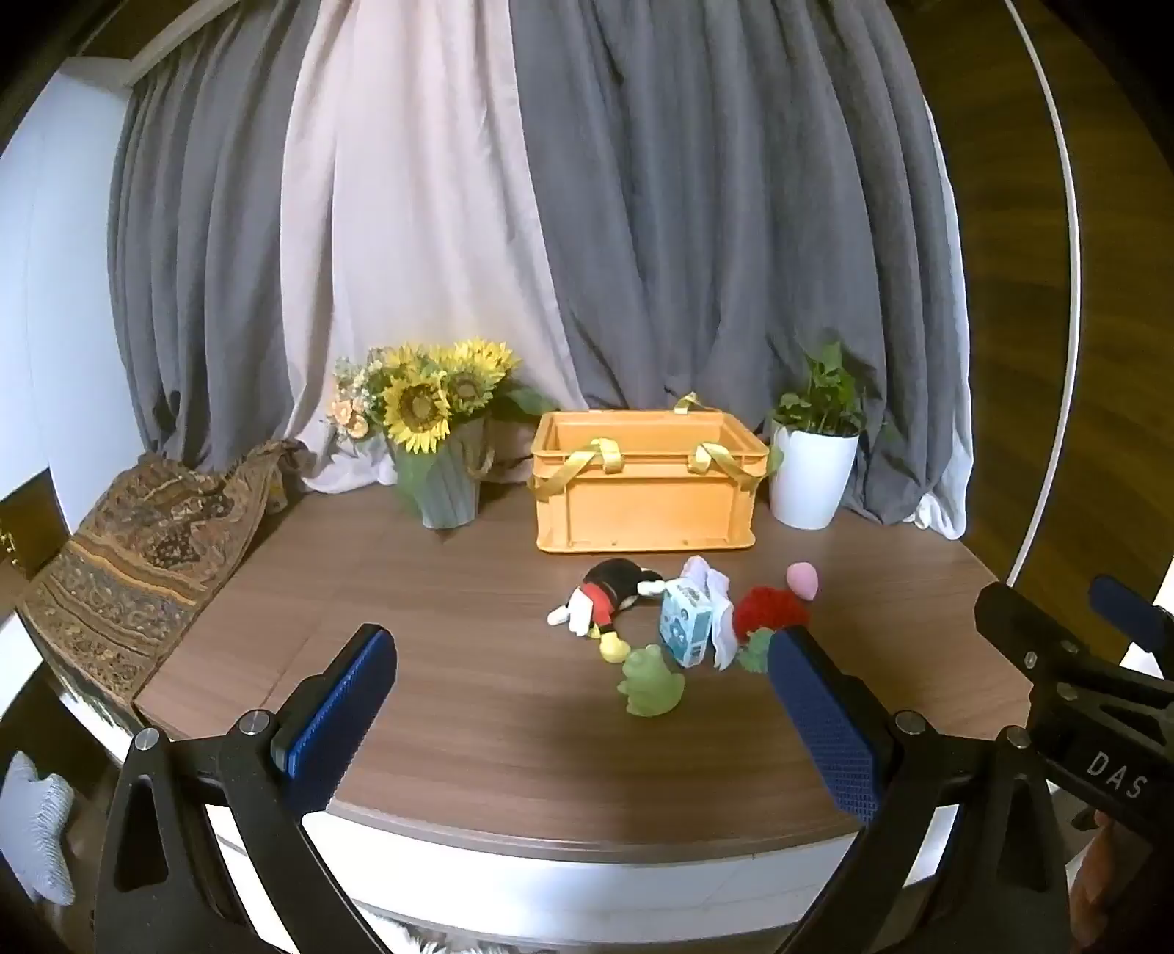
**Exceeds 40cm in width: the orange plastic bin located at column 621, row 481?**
No.

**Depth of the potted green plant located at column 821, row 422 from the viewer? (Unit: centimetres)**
Approximately 60.2cm.

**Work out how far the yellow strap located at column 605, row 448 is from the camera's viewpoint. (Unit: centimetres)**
Approximately 51.4cm.

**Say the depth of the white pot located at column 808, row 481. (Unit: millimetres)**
Approximately 589mm.

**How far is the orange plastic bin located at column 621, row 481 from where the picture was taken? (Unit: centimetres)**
Approximately 54.5cm.

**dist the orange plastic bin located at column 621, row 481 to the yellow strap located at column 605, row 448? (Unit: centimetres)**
Approximately 5.2cm.

